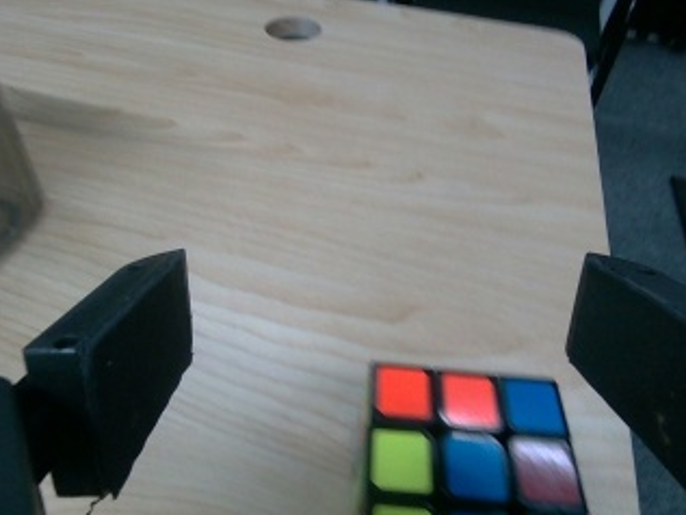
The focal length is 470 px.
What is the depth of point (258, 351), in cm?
20.4
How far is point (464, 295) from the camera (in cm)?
22.7
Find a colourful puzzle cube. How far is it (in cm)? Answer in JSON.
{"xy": [472, 455], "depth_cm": 12.3}
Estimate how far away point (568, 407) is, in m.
0.192
